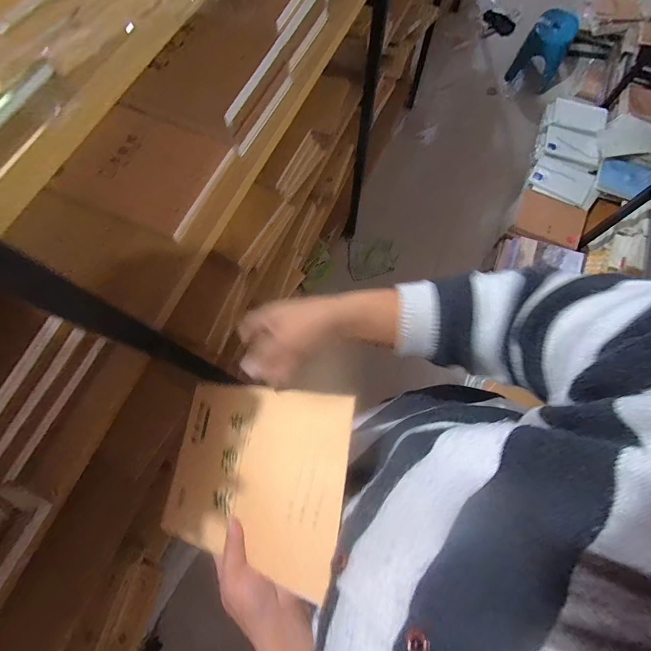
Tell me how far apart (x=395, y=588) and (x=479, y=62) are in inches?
99.39

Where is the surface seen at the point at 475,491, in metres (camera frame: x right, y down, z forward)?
(0.094, 0.104, 0.206)

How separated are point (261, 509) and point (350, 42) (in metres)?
0.995

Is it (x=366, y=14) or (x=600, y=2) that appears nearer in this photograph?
(x=366, y=14)

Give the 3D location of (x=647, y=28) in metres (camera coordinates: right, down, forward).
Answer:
(1.449, -1.336, 1.483)

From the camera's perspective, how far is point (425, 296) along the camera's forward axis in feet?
1.100

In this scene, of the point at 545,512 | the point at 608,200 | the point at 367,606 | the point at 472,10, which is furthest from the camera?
the point at 472,10

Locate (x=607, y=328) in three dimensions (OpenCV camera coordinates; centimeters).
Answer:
(18.8, 0.2, 22.0)

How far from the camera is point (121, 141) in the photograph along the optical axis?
0.516m

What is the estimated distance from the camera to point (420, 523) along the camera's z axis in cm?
21.6

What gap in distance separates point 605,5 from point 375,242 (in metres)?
1.614

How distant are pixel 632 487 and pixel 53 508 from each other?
53.6 cm

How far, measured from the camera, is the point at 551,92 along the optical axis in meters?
1.681

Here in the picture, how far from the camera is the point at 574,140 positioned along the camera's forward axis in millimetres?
1458

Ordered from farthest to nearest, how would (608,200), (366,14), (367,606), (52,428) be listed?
(608,200) > (366,14) > (52,428) > (367,606)

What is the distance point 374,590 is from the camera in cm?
21.1

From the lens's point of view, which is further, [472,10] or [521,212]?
[472,10]

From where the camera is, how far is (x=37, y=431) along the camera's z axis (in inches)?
14.69

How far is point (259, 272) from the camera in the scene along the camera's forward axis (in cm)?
71.7

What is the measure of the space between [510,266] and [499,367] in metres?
1.166

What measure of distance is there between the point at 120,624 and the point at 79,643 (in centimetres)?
8.2

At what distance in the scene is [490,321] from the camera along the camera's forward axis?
1.068 feet

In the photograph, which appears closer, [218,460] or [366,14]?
[218,460]
